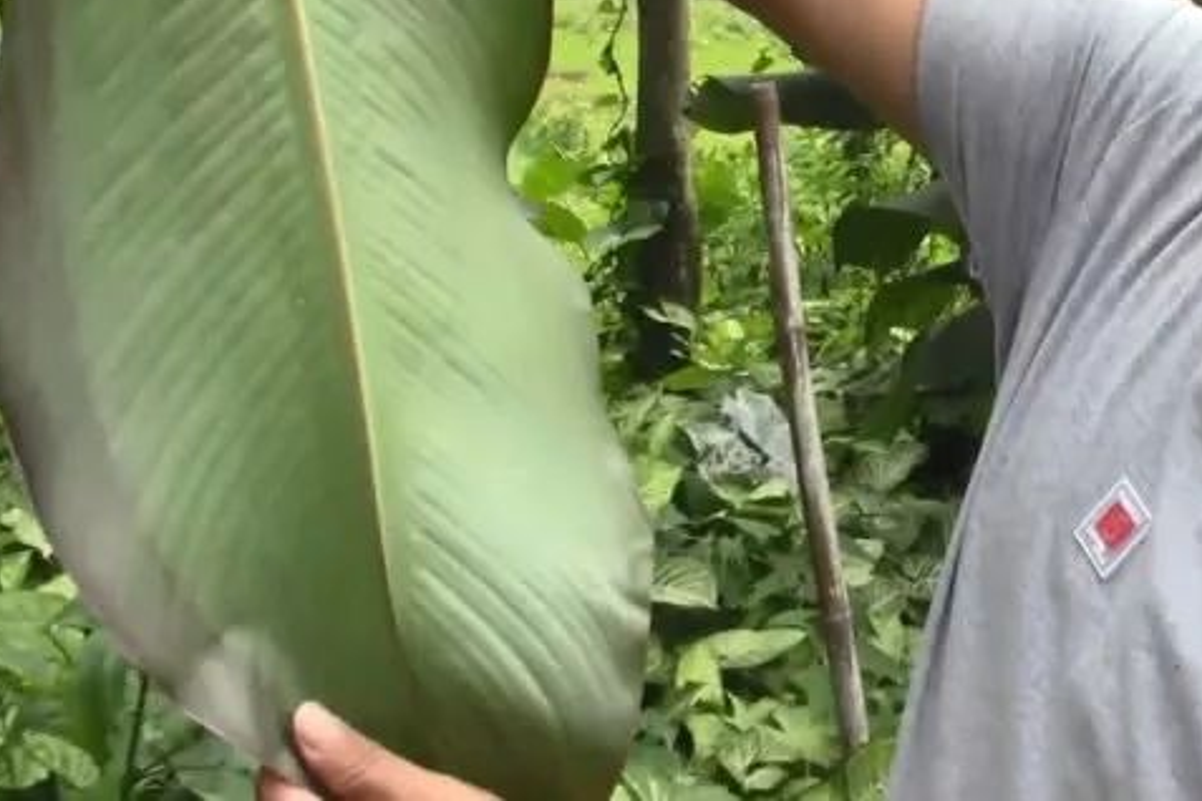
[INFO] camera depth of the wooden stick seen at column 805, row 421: 237.5 centimetres
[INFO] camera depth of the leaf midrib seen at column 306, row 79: 154.7 centimetres
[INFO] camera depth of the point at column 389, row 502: 150.2 centimetres
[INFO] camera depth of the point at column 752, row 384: 304.2 centimetres
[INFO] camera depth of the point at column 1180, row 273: 165.3 centimetres
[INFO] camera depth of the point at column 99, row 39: 154.0 centimetres
